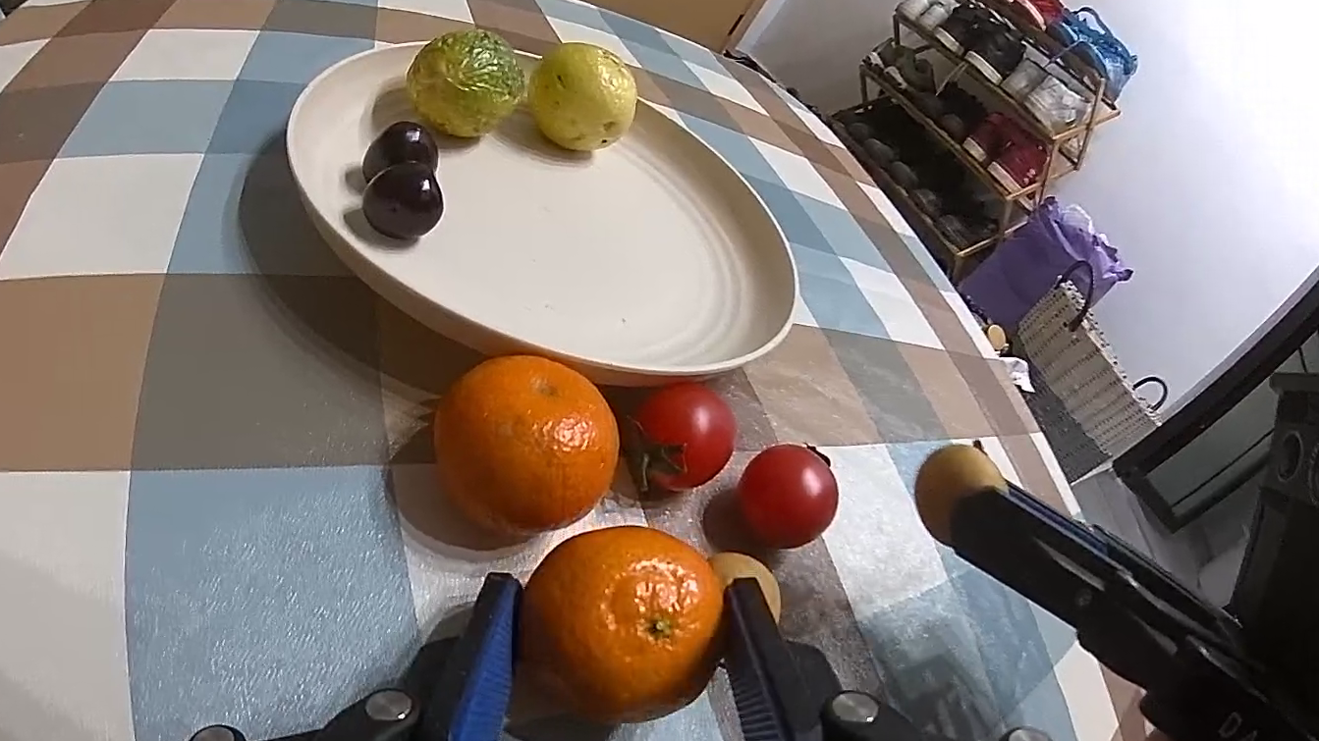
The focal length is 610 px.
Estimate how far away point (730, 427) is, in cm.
18.1
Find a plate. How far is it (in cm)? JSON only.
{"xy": [634, 261], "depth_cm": 23.9}
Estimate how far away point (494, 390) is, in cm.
13.6
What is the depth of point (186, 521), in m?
0.12
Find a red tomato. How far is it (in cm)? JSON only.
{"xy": [787, 491], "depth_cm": 17.5}
